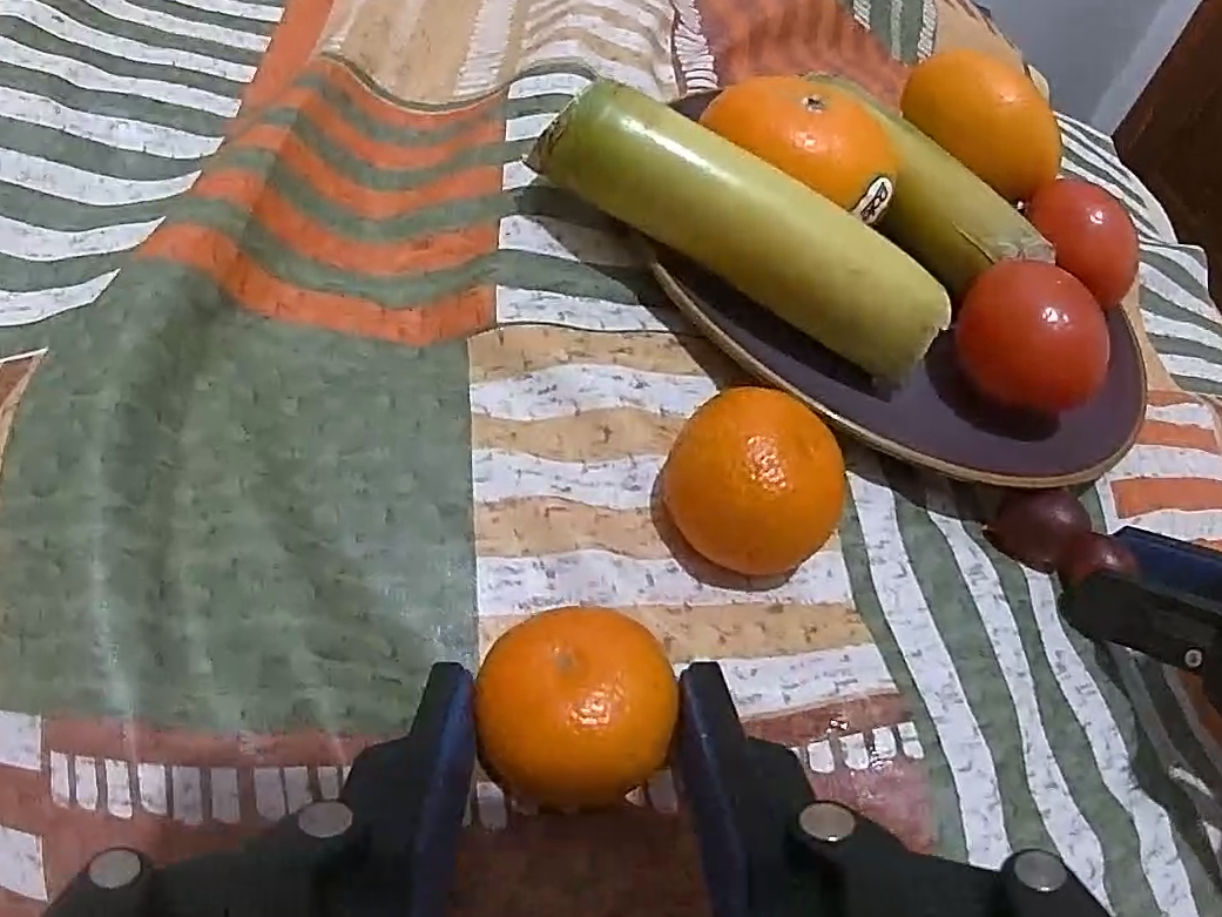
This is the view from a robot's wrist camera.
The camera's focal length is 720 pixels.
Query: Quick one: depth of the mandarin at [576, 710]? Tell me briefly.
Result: The mandarin at [576, 710] is at a depth of 104 mm.
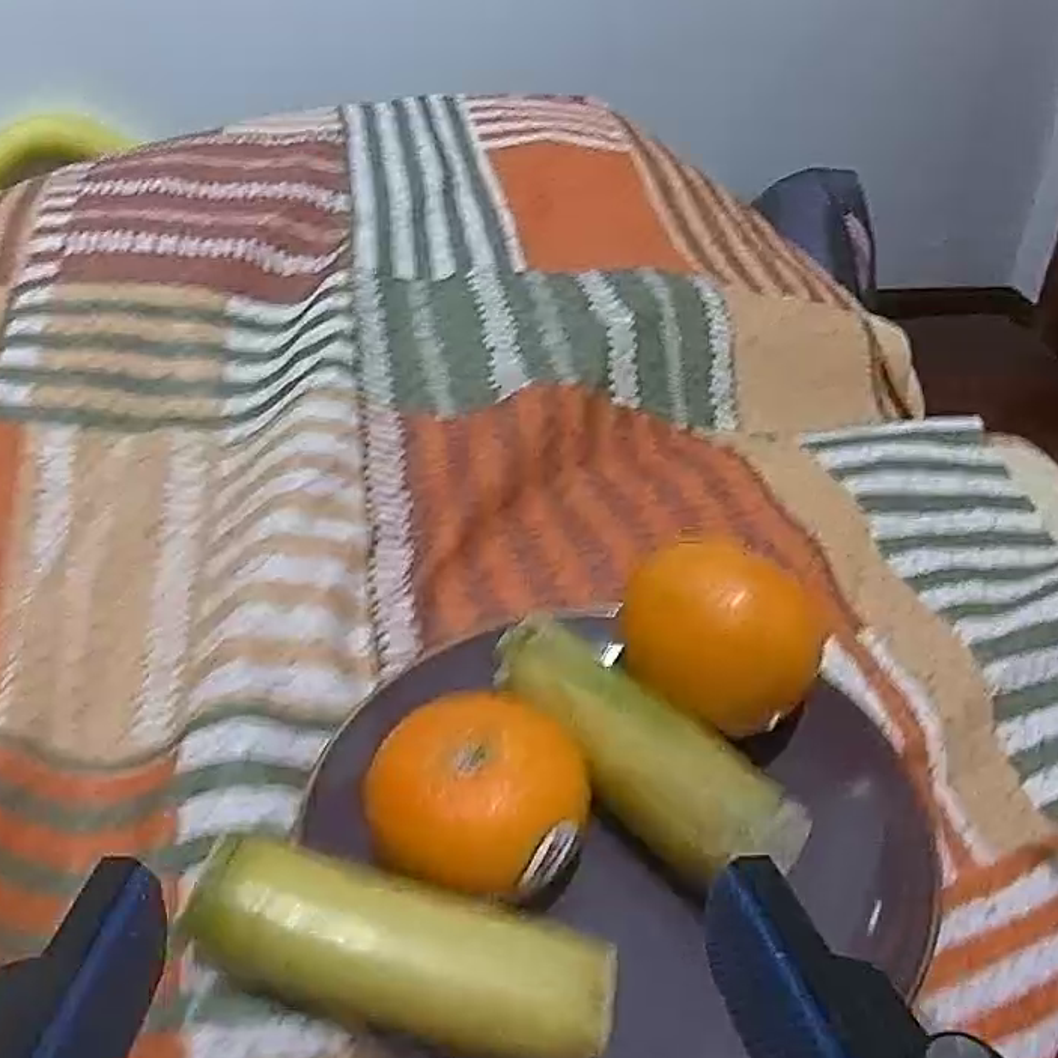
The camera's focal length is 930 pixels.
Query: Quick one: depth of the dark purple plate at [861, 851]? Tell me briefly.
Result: The dark purple plate at [861, 851] is at a depth of 261 mm.
